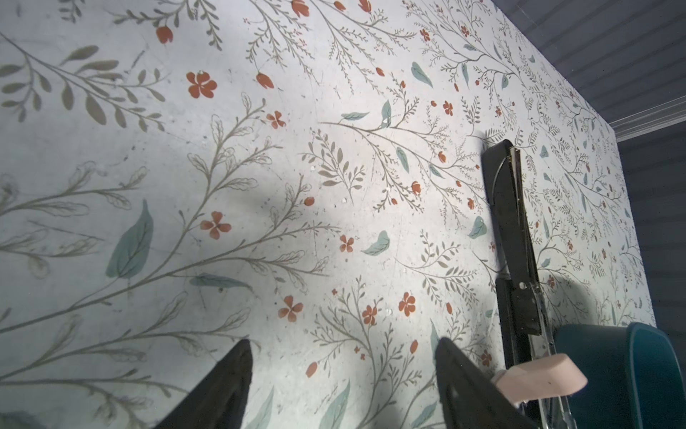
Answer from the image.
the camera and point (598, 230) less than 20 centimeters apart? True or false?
False.
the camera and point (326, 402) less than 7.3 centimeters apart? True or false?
False.
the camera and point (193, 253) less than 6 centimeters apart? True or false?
False.
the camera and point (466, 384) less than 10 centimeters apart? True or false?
True.
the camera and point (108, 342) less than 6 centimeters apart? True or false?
False.
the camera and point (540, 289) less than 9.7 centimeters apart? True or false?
False.
